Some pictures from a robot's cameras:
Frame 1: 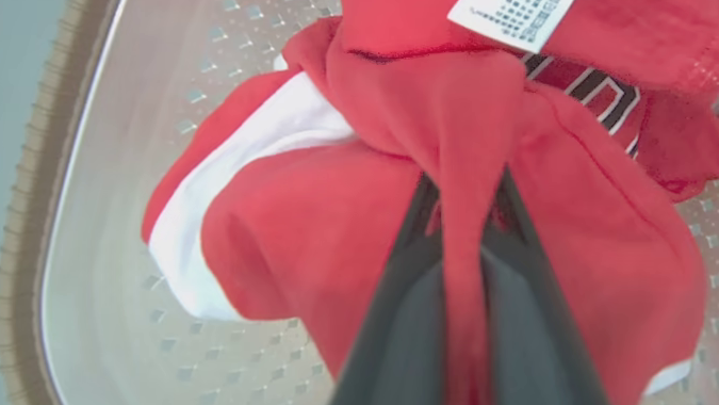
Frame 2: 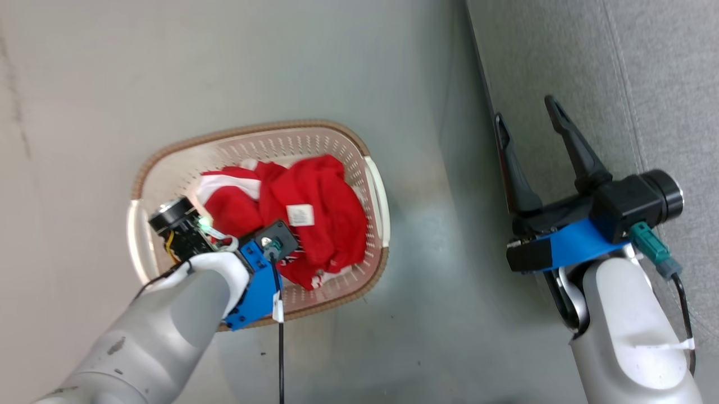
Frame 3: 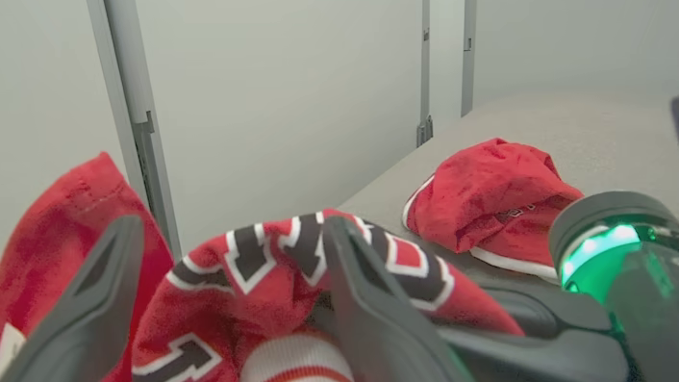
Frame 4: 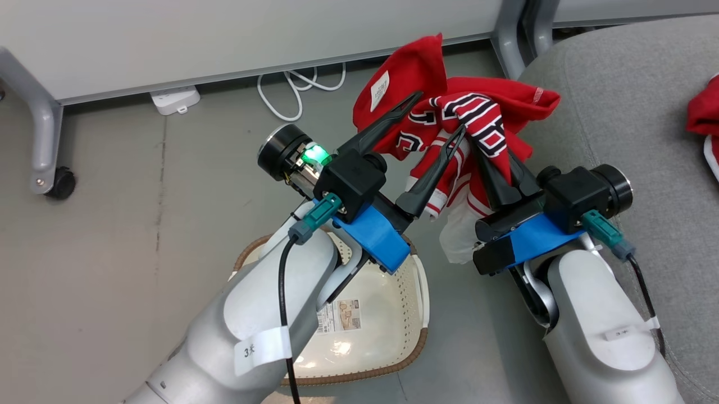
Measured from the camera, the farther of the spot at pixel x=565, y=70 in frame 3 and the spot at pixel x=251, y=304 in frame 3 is the spot at pixel x=565, y=70 in frame 3.
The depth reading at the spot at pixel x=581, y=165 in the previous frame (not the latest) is sixty-eight centimetres.
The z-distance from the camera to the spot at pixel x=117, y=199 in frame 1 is twenty-two centimetres.
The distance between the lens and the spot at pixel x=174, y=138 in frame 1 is twenty-three centimetres.
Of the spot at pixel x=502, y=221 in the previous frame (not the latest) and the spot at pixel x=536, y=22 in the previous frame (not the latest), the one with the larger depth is the spot at pixel x=536, y=22 in the previous frame (not the latest).
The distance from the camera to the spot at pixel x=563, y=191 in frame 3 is forty-three centimetres.
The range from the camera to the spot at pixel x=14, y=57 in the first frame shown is thirty-seven centimetres.
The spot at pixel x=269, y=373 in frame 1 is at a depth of twenty-five centimetres.
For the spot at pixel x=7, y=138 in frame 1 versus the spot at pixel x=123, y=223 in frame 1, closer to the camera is the spot at pixel x=123, y=223 in frame 1.
